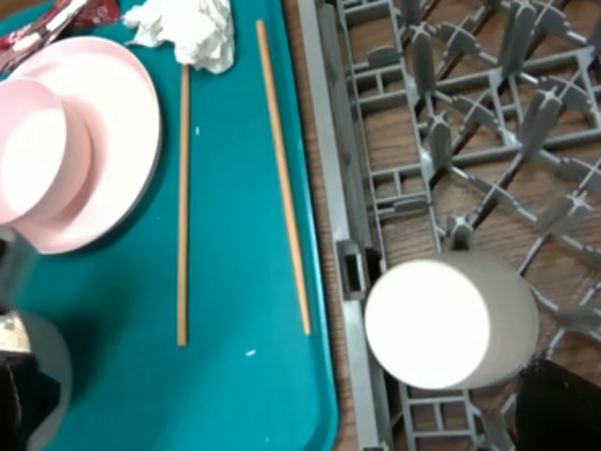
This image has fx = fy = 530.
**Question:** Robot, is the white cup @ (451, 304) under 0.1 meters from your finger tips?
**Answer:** No.

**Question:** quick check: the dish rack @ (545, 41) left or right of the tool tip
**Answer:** Right.

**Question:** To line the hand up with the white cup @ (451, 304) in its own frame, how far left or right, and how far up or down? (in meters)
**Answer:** Right: 0.081 meters, then down: 0.068 meters.

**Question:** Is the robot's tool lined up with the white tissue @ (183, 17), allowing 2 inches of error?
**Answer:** No.

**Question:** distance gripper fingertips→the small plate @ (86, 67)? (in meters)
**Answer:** 0.406 meters.

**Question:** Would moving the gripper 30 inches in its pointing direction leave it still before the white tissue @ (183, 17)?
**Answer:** No.

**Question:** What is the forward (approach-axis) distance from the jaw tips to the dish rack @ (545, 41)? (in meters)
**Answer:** 0.279 meters.

